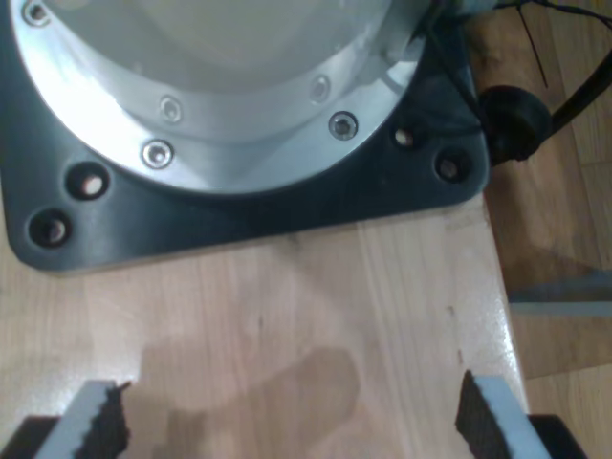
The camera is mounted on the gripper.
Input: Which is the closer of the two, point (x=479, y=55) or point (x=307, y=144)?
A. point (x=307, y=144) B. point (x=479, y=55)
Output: A
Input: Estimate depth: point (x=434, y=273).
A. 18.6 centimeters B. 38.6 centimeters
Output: A
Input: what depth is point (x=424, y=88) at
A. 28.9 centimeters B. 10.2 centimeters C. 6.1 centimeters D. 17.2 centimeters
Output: D
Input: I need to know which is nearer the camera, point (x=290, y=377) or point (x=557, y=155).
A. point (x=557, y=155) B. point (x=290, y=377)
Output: B
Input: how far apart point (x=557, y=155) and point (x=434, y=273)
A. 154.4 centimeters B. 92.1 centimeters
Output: B
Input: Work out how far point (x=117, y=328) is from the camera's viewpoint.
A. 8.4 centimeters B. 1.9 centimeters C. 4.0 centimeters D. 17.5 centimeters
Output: D
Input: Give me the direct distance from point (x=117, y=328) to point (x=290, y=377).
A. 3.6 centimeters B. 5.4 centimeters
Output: B
